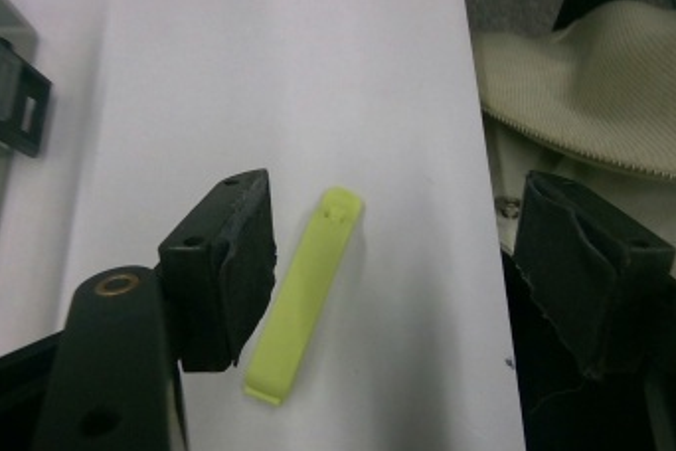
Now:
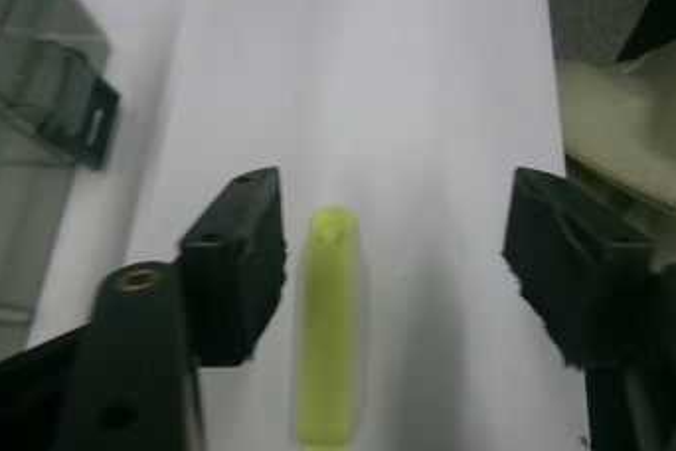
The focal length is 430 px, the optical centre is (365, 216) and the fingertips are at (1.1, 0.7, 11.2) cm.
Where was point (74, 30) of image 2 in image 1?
out of view
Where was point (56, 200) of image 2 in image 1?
out of view
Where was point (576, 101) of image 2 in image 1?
[505, 69]
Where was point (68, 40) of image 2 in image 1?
out of view
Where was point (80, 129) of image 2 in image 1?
[11, 115]
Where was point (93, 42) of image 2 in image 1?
[19, 34]
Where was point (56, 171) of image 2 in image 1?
out of view
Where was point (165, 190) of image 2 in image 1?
[105, 172]
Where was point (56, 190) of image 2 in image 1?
out of view
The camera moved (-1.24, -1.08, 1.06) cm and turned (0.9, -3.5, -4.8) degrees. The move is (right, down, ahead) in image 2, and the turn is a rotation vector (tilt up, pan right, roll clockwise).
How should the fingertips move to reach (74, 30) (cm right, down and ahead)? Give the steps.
Match in image 1: out of view, so can't triangulate
Depth ≈ 12.6 cm
Right of the camera ≈ -8.7 cm
Down from the camera ≈ -5.5 cm
Offset = (right, down, depth) − fingertips = (-8.7, -5.5, 12.6) − (1.1, 0.7, 11.2) = (-9.8, -6.2, 1.4) cm
Would closing now pinch that exact spot? no
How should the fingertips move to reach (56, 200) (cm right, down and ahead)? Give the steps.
Match in image 1: out of view, so can't triangulate
Depth ≈ 12.5 cm
Right of the camera = (x − centre x) × depth ÷ focal length = (56 − 365) × 12.5 ÷ 430 = -9.0 cm
Down from the camera = (y − centre y) × depth ÷ focal length = (200 − 216) × 12.5 ÷ 430 = -0.5 cm
Offset = (right, down, depth) − fingertips = (-9.0, -0.5, 12.5) − (1.1, 0.7, 11.2) = (-10.1, -1.2, 1.3) cm
Would closing now pinch that exact spot? no
